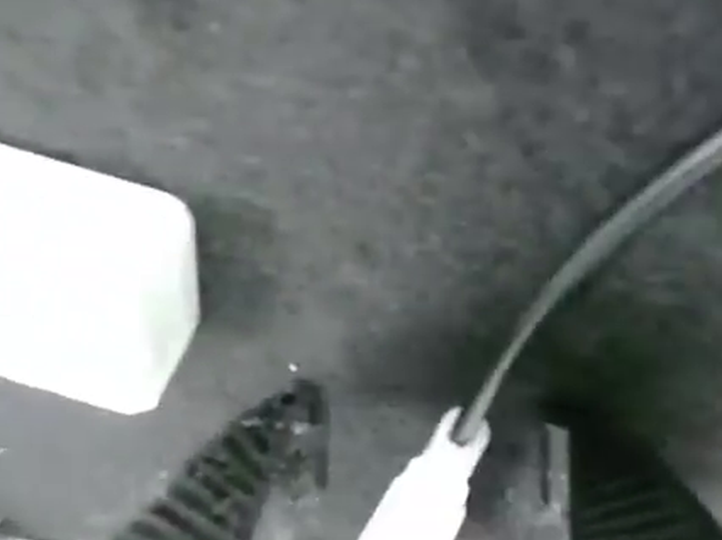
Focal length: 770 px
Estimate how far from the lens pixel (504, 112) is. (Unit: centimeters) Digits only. 7.5
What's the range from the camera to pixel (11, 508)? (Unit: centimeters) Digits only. 22.6
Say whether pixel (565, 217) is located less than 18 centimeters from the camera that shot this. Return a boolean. true
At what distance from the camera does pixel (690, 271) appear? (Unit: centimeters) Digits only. 8.3
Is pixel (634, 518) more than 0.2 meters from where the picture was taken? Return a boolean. false
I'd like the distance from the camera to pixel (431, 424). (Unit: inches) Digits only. 4.9
